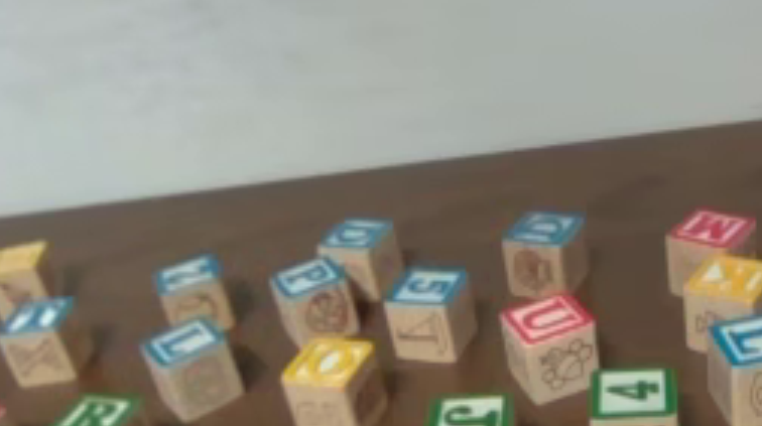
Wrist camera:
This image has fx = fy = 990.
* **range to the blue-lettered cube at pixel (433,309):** 41.9 centimetres
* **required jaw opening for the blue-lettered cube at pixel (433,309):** 3.9 centimetres
